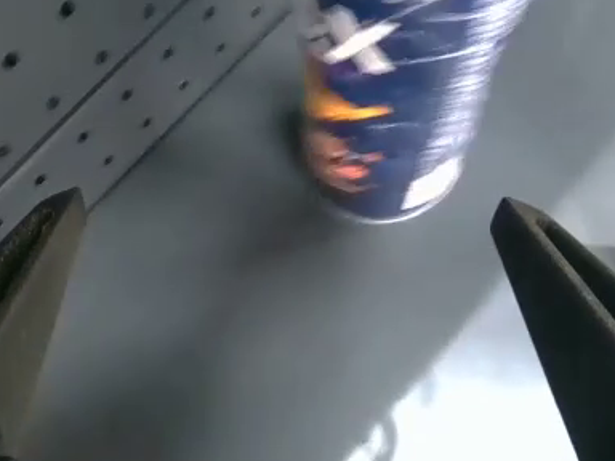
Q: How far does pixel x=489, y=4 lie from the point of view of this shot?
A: The camera is 129 millimetres from pixel x=489, y=4.
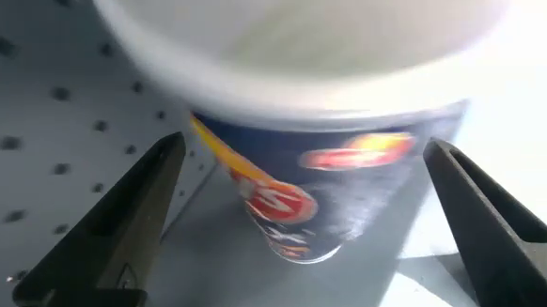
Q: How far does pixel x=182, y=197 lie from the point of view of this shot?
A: The camera is 227 millimetres from pixel x=182, y=197.
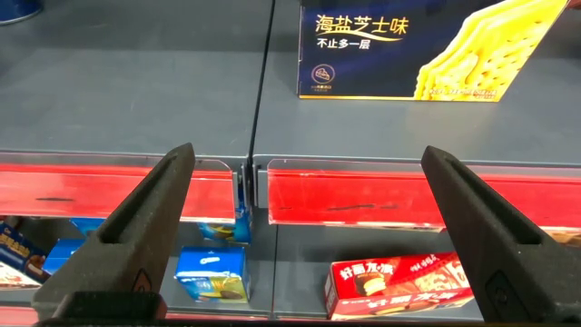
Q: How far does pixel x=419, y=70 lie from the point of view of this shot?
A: The camera is 222 millimetres from pixel x=419, y=70.
